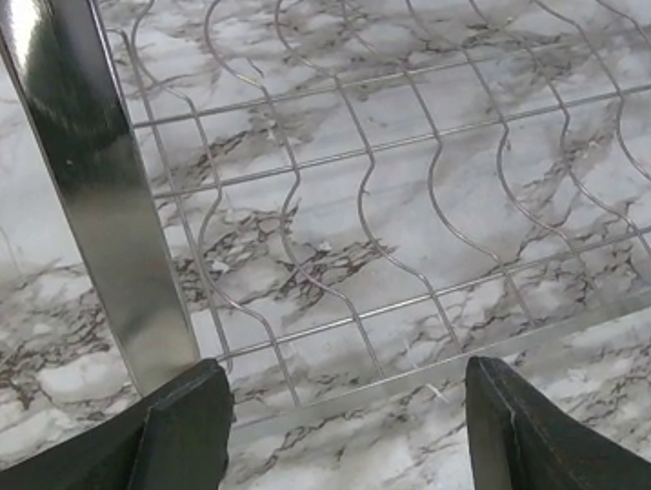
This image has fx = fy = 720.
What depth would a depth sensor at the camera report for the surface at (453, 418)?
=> about 34.2 centimetres
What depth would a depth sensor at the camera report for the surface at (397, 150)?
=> about 41.5 centimetres
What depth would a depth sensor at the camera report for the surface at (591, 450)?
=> about 8.9 centimetres
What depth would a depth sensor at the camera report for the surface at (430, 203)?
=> about 39.9 centimetres
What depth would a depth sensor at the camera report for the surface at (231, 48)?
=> about 43.8 centimetres
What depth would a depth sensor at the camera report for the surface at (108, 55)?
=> about 15.1 centimetres
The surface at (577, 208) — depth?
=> about 40.7 centimetres
